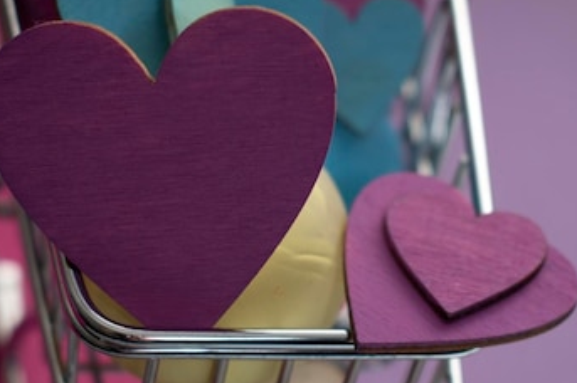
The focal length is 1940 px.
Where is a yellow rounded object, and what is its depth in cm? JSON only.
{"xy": [266, 294], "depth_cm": 34.6}
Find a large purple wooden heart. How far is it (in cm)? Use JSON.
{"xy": [164, 153], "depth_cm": 32.2}
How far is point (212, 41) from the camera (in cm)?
31.7
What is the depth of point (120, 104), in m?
0.32
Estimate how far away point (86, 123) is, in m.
0.32
